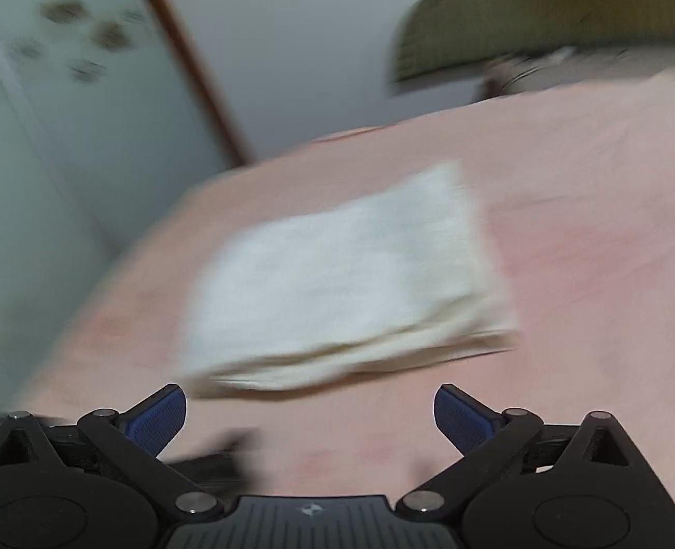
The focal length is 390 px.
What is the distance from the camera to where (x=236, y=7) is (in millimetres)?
1279

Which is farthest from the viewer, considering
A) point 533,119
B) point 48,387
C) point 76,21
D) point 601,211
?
point 76,21

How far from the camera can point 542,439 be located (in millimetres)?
77

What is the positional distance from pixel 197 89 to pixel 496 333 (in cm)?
164.5

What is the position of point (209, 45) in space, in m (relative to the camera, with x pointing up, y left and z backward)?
(0.997, 0.528, -1.397)

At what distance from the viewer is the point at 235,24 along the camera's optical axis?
132.8cm

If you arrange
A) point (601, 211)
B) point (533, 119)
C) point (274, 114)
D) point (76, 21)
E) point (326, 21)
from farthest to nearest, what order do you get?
point (274, 114) > point (326, 21) > point (76, 21) > point (533, 119) > point (601, 211)

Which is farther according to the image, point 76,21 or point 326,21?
point 326,21

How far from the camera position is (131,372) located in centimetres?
36.4

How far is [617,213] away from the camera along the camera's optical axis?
1.001 feet

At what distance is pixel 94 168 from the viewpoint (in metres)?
0.943

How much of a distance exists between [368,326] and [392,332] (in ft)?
0.060

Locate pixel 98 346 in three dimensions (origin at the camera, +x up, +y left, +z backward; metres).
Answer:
(-0.092, 0.316, -0.436)

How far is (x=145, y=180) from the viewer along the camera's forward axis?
114.0 cm

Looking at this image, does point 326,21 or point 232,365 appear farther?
point 326,21

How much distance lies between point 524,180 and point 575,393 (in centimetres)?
29.9

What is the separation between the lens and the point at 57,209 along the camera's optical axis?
31.69 inches

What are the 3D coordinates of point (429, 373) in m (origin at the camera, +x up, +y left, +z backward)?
(-0.066, -0.063, -0.253)

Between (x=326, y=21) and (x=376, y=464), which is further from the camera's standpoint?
(x=326, y=21)

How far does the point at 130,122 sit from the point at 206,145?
41.7cm

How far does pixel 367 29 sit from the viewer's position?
1.270 m

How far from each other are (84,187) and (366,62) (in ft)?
3.619

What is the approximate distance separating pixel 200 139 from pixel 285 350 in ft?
4.672
